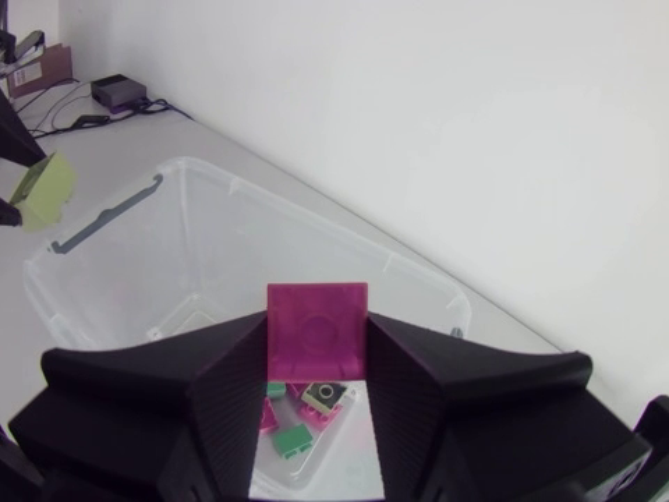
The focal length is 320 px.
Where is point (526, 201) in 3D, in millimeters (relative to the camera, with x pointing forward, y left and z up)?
(379, -267, 65)

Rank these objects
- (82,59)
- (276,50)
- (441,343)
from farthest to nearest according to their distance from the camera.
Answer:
1. (82,59)
2. (276,50)
3. (441,343)

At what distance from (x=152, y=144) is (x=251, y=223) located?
0.512 meters

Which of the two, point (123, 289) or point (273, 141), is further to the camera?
point (273, 141)

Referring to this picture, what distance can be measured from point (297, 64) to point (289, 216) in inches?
14.73

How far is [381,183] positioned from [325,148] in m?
0.118

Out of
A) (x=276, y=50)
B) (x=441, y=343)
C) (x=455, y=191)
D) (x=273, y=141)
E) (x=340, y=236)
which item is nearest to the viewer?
(x=441, y=343)

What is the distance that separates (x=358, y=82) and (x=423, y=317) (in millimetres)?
369

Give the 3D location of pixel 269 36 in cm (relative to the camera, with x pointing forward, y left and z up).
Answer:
(46.8, 11.4, 38.4)

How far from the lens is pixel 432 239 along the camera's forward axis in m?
0.502

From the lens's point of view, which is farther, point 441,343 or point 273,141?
point 273,141

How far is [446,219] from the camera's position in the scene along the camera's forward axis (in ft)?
1.542

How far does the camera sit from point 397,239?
0.539 m

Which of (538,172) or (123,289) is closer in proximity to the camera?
(123,289)

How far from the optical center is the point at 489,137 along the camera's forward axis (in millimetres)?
368

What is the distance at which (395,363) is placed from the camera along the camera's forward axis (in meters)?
0.069

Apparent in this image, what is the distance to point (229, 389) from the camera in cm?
5.9

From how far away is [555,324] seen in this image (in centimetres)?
43.1

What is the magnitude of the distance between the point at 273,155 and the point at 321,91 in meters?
0.182

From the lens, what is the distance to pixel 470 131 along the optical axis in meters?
0.380

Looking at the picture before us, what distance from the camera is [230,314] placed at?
13.81 inches

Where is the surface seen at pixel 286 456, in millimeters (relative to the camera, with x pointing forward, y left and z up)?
(241, 41, -187)

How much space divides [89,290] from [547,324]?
24.40 inches
